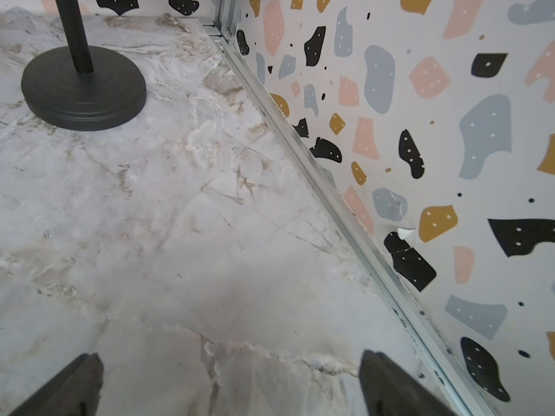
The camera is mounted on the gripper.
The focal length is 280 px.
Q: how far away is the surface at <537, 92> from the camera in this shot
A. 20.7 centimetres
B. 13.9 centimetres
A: A
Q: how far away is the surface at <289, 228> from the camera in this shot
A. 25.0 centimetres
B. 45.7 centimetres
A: A
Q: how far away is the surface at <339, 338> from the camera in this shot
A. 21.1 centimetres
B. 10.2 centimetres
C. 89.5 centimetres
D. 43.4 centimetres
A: A
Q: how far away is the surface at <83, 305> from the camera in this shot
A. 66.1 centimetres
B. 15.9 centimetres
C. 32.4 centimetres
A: B
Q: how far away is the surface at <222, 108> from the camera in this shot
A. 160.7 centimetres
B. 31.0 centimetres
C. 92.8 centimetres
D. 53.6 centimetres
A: B
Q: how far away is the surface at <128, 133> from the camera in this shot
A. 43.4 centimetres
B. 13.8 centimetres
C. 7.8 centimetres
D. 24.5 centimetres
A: D
